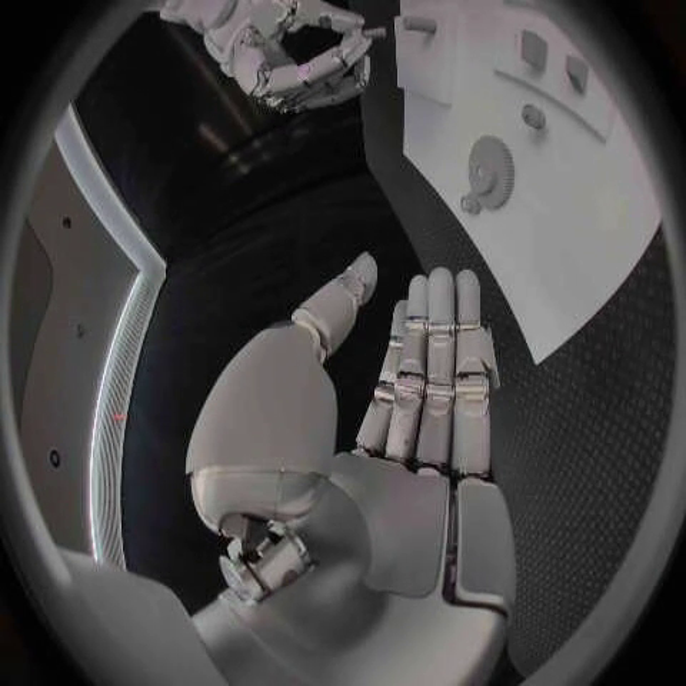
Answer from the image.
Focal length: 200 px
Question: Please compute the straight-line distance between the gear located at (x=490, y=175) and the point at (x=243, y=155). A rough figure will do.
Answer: It comes to 1.24m.

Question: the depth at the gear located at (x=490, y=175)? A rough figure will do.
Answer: Estimated at 0.12m.

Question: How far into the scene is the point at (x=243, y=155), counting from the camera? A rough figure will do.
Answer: Estimated at 0.81m.

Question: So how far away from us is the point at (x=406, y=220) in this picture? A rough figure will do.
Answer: 0.42m.

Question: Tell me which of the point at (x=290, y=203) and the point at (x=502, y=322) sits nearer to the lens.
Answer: The point at (x=502, y=322) is the nearer one.

